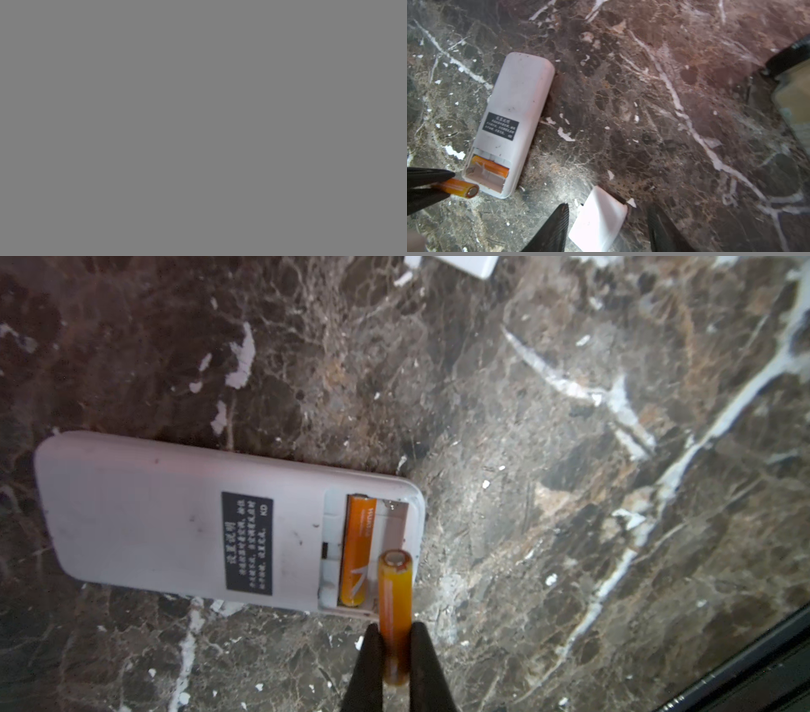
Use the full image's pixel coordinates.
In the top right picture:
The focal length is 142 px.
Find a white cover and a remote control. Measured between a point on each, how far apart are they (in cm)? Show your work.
White cover: pixel (598, 225), depth ≈ 12.0 cm
Remote control: pixel (520, 91), depth ≈ 13.9 cm
Offset across the image ≈ 13.6 cm
Depth offset = 13.9 − 12.0 = 1.9 cm
Straight-line distance = √(offset across the image² + depth offset²) = √(13.6² + 1.9²) = 13.7 cm
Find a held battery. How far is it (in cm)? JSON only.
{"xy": [458, 187], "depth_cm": 11.0}
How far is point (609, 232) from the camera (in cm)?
11.8
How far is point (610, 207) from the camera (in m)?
0.121
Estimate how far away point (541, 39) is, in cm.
16.5
